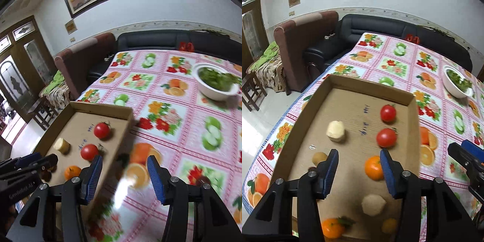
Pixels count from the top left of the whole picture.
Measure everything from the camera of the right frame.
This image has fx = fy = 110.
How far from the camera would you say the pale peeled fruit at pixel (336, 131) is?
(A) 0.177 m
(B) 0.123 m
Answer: A
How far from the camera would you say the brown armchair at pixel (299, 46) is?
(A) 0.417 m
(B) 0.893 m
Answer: B
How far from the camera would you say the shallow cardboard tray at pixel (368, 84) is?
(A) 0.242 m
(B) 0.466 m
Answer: A
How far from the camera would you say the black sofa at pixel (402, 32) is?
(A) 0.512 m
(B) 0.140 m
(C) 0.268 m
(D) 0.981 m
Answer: D
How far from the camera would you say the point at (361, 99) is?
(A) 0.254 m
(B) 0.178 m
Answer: A
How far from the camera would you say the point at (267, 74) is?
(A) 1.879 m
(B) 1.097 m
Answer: B
